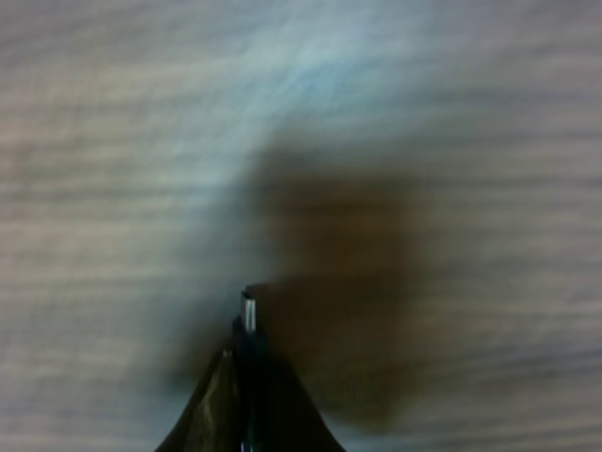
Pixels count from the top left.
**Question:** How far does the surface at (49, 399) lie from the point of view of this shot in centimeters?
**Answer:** 10.0 cm or so.

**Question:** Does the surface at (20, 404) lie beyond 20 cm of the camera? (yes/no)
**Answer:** no

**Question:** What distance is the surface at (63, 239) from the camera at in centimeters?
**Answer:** About 9.5 cm.

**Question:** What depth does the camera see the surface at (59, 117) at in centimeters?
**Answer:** 9.2 cm or so.

